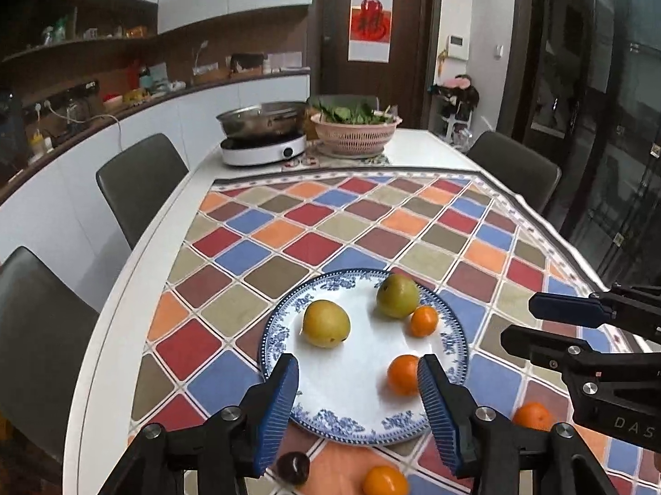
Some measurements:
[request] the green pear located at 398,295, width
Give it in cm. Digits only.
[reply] 4.8
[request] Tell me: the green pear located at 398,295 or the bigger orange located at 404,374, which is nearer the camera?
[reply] bigger orange
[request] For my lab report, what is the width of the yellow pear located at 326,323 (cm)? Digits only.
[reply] 4.8
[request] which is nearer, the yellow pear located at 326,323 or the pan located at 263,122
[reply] yellow pear
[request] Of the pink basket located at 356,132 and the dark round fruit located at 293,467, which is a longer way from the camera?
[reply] pink basket
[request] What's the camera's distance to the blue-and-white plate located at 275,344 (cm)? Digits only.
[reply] 28.0
